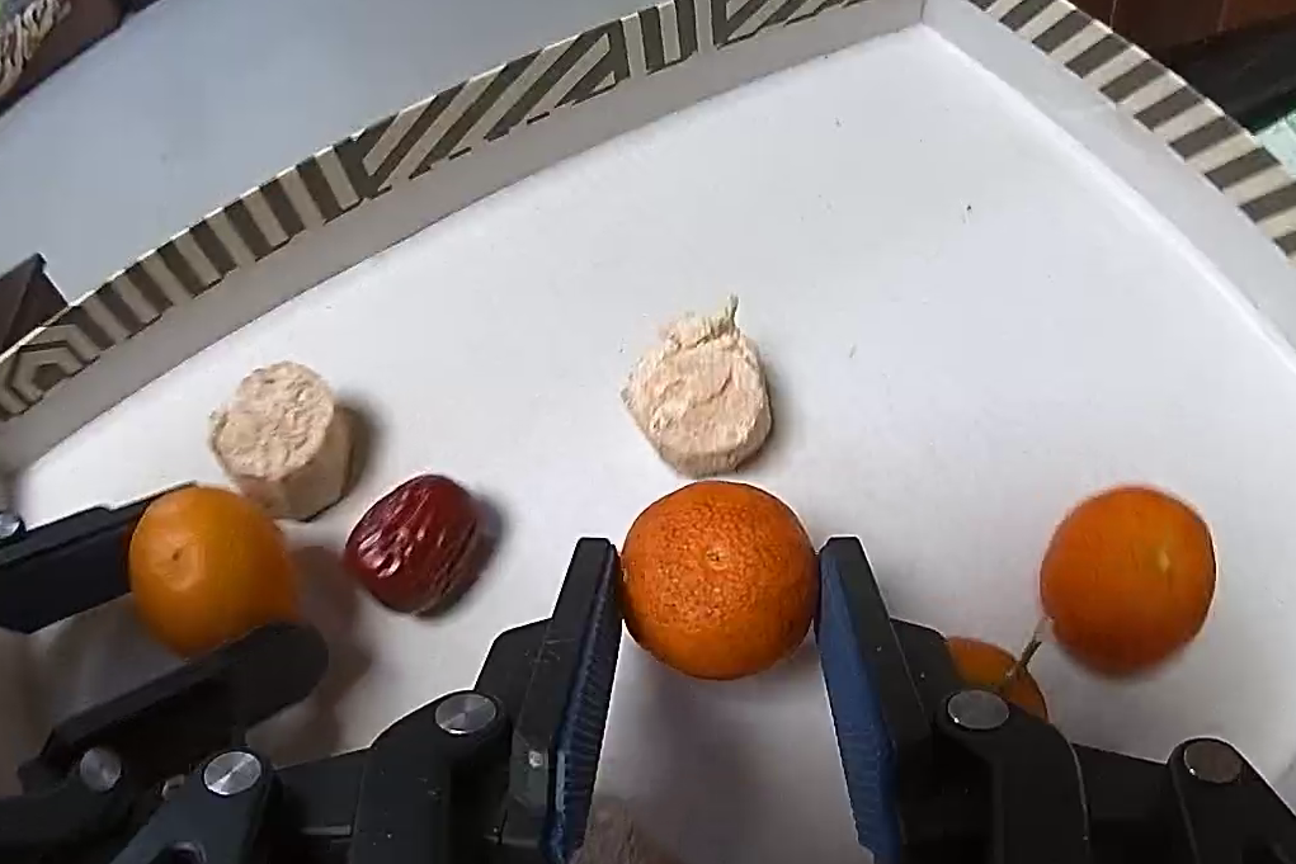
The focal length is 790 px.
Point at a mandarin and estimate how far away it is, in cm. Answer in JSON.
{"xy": [717, 579], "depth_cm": 10.7}
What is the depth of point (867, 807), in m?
0.076
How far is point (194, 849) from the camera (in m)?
0.052
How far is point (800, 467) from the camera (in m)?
0.152
